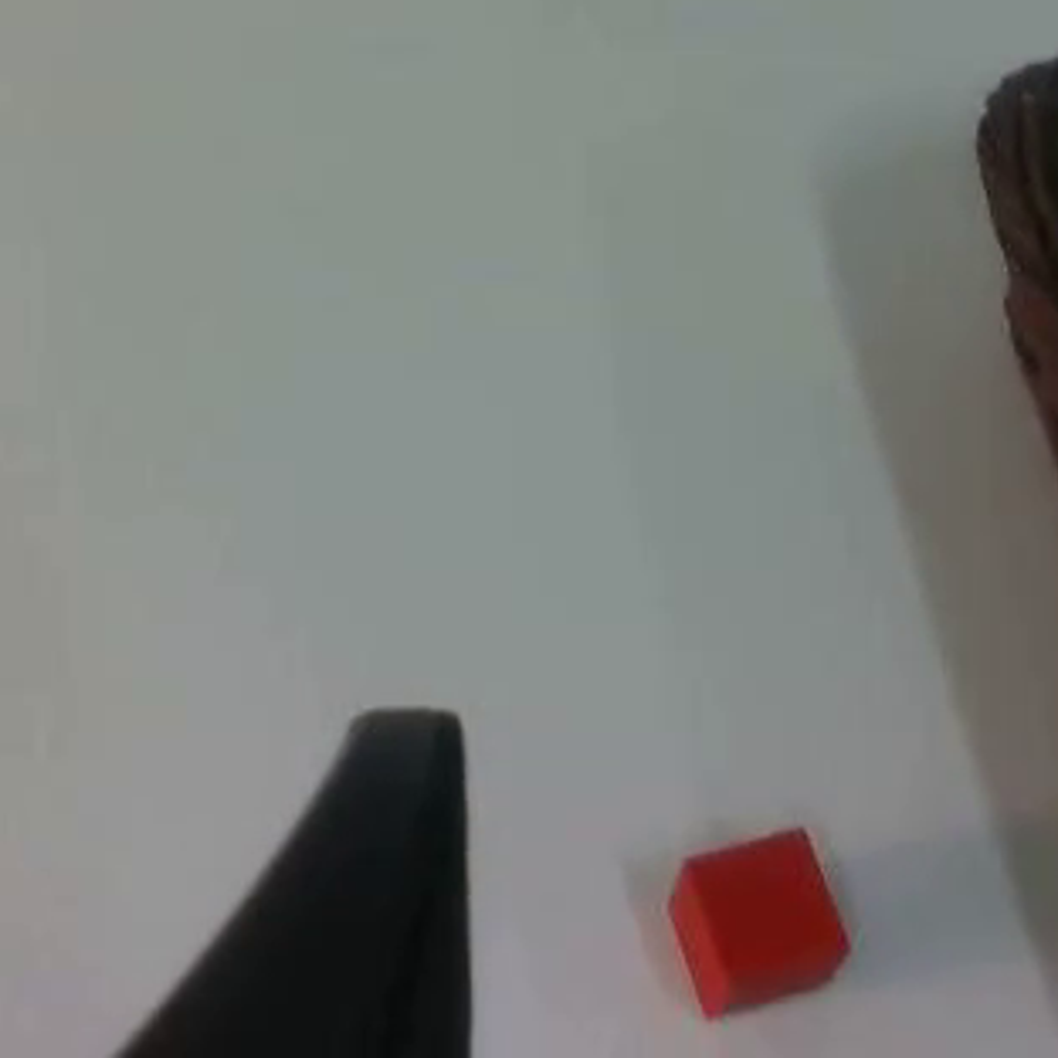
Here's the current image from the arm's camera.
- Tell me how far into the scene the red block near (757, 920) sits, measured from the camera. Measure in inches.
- About 17.9 in from the camera.
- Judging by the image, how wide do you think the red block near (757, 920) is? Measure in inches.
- About 1.4 in across.
